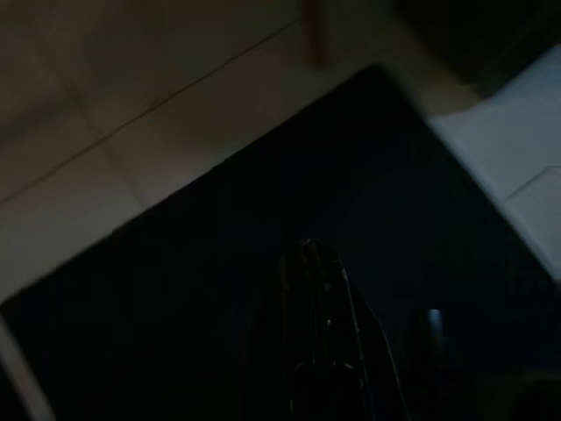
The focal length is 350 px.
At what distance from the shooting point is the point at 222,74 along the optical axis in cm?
79.7

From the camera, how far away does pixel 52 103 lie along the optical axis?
2.631ft

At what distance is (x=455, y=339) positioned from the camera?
0.636 m

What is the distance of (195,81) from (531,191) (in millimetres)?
749

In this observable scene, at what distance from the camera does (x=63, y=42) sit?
833mm

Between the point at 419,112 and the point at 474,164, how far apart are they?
0.157 metres

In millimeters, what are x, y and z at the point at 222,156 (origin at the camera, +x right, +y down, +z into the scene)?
(-122, -114, 730)

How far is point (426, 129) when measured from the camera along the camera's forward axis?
73.8 cm

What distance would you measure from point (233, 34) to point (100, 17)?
332 millimetres

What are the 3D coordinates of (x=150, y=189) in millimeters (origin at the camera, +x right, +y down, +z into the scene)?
(-267, -46, 715)

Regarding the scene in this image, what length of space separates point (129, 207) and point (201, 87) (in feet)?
1.022

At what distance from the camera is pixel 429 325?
25.22 inches

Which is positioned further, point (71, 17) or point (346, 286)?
point (71, 17)

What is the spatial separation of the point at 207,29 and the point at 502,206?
29.94 inches

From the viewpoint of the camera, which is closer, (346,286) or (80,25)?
(346,286)

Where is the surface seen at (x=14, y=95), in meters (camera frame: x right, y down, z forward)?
(-0.625, -0.273, 0.812)

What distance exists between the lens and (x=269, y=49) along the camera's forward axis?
807 millimetres

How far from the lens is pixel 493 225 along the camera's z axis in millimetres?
682

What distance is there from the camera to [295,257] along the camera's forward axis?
0.302 feet

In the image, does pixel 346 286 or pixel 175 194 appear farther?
pixel 175 194

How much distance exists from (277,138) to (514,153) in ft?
1.604
